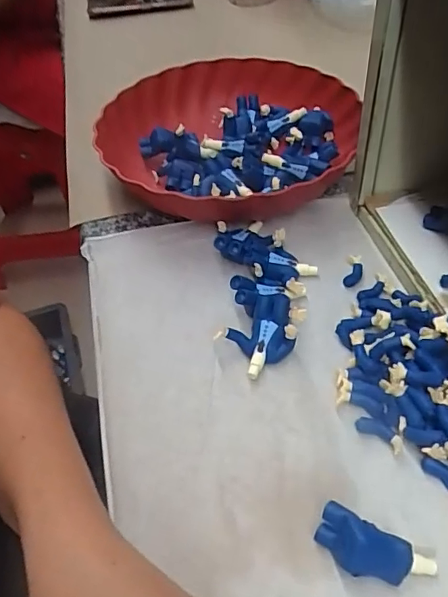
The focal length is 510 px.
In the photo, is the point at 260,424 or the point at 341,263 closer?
the point at 260,424

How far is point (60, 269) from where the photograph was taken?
141.9 centimetres

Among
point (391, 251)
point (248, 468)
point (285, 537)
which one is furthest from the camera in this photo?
point (391, 251)

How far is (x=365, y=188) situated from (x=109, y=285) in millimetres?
224

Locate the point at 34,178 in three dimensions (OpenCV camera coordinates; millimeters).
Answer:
(-599, -380, 1618)

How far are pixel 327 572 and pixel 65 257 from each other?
1.275m

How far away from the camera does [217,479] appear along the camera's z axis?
29.4 cm

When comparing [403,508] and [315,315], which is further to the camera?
[315,315]

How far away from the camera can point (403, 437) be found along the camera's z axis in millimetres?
294

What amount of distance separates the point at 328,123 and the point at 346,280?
193 millimetres

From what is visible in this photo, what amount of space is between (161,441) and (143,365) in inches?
2.30

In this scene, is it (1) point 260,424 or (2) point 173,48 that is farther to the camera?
(2) point 173,48

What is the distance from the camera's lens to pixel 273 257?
39.0 centimetres

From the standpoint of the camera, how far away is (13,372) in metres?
0.310

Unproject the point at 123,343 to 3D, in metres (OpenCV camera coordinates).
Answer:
(-0.071, 0.032, 0.362)

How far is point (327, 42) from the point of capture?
2.498 feet

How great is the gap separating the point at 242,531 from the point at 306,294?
0.175 metres

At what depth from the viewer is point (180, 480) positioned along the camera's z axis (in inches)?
11.68

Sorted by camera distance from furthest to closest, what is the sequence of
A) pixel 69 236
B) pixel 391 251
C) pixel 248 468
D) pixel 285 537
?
pixel 69 236
pixel 391 251
pixel 248 468
pixel 285 537

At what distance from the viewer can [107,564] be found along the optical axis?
0.197m

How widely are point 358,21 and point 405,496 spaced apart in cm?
65.2

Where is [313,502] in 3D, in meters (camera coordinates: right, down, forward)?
(0.049, 0.112, 0.279)

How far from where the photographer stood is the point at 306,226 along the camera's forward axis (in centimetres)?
44.1
